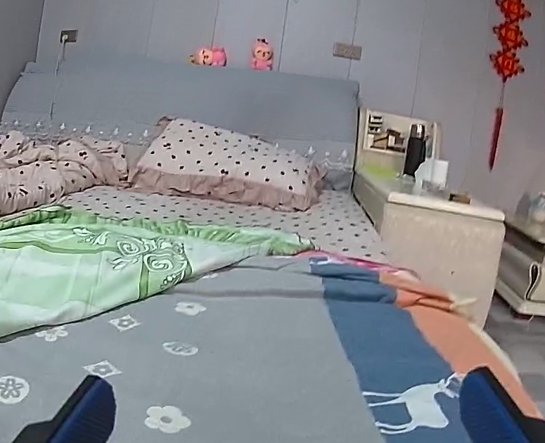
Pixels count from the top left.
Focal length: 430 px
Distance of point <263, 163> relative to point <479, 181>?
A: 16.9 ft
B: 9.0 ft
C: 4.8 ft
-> C: 4.8 ft
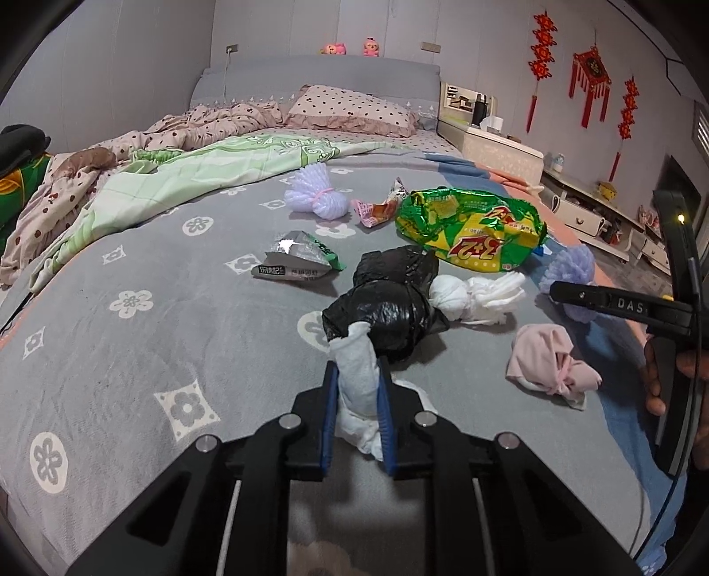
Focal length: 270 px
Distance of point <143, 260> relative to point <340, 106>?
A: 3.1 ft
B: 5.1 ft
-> B: 5.1 ft
